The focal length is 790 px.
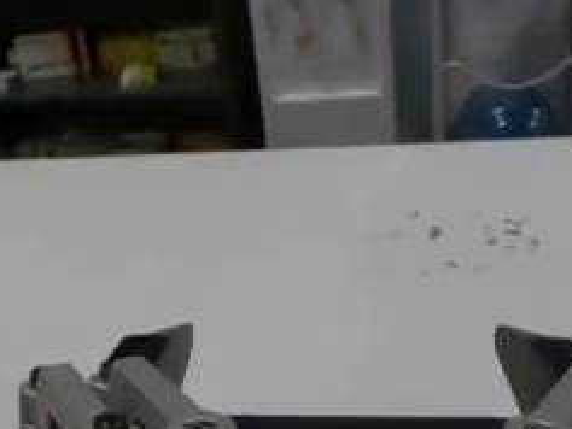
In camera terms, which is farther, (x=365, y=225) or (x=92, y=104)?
(x=92, y=104)

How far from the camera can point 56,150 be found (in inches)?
84.56

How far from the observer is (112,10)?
81.18 inches

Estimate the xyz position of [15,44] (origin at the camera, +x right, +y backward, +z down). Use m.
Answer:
(-0.692, -2.014, -0.437)

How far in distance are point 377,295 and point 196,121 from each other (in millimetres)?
1585

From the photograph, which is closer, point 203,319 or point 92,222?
point 203,319

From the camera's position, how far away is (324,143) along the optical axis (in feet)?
5.883

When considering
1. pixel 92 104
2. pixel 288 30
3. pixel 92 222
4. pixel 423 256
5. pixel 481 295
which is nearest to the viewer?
pixel 481 295

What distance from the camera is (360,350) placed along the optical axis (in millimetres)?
478

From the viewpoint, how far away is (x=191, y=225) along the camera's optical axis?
628mm

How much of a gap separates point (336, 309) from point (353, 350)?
0.041 meters

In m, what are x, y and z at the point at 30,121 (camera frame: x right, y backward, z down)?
(-0.705, -2.186, -0.258)

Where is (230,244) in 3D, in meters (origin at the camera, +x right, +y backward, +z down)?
(-0.041, -0.600, 0.022)

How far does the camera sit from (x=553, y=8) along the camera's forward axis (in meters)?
1.949

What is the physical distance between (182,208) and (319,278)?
0.159m

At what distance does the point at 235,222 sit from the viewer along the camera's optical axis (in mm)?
625

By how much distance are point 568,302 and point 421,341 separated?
0.099 meters

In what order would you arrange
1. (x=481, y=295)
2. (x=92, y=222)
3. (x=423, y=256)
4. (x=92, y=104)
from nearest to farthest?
(x=481, y=295) < (x=423, y=256) < (x=92, y=222) < (x=92, y=104)

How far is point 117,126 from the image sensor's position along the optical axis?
2124 mm

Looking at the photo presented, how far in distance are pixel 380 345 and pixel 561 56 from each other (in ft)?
5.662

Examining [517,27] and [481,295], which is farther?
[517,27]

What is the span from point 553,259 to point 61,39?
1.734 metres

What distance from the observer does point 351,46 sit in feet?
5.589
